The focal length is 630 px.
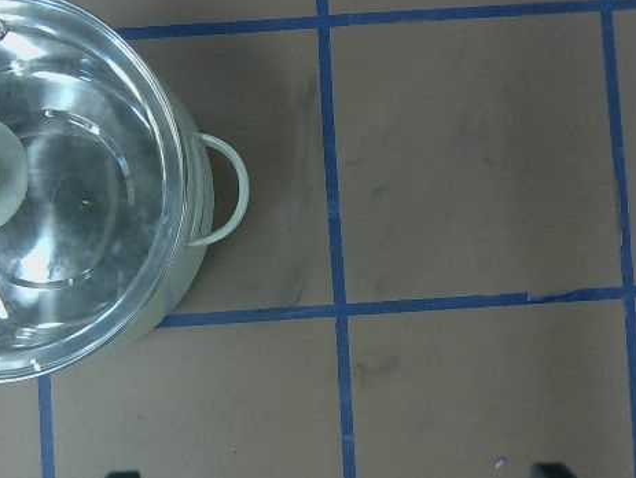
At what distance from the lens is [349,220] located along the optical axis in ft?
1.687

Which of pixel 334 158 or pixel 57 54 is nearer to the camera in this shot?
pixel 57 54

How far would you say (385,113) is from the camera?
20.37 inches

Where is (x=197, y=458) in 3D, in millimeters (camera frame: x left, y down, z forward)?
(97, 176, 504)

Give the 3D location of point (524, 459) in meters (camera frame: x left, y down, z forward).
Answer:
(-0.165, 0.177, 0.516)

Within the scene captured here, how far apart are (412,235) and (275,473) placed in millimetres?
221

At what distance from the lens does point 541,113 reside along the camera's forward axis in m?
0.523

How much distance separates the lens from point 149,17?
510mm

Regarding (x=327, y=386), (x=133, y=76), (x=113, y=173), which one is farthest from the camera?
(x=327, y=386)

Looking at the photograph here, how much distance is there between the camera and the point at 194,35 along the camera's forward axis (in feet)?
1.678

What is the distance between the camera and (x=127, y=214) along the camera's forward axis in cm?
44.7

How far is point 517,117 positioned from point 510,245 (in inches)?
4.08

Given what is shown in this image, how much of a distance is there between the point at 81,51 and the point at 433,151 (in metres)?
0.276

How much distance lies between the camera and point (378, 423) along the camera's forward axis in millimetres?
512

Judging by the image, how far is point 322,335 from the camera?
1.677 feet

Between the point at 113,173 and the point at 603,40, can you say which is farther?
the point at 603,40

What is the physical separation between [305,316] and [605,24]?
341mm

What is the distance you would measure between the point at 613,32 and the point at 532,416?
31.9 centimetres

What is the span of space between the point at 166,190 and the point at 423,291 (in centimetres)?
23.1

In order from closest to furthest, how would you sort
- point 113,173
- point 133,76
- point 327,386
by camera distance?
point 133,76 < point 113,173 < point 327,386

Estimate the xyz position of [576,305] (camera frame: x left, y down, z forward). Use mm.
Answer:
(-208, 54, 521)

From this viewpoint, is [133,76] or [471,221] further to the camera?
[471,221]

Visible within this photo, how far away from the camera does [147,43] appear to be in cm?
51.0
